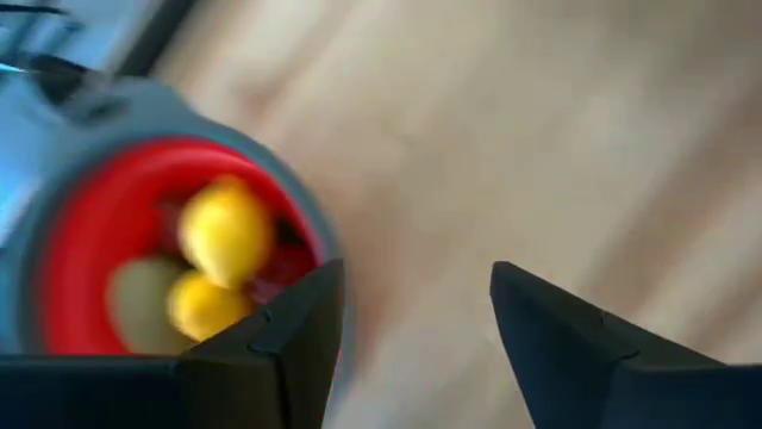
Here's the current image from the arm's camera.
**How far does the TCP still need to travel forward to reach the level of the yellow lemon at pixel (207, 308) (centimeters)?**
8.6 centimeters

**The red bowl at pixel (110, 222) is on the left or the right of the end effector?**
left

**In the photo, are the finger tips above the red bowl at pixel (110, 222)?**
no

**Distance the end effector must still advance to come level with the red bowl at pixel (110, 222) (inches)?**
4.9 inches

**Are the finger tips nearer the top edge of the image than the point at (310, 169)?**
no

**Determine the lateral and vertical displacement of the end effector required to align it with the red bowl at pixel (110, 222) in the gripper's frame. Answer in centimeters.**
left 18.1 centimeters, down 2.8 centimeters

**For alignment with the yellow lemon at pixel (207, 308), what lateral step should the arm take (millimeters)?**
left 108 millimeters

